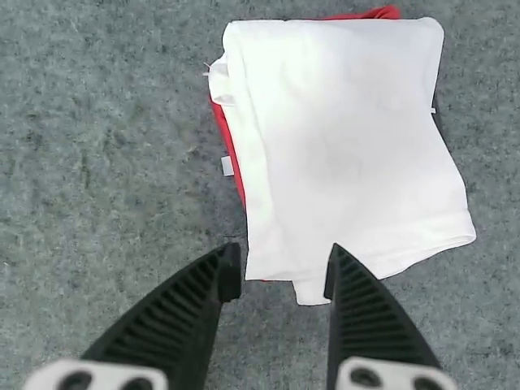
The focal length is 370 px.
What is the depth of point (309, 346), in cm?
29.6
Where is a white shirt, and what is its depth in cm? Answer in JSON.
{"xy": [341, 138], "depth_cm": 22.4}
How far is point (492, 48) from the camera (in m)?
0.31
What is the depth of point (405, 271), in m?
0.30
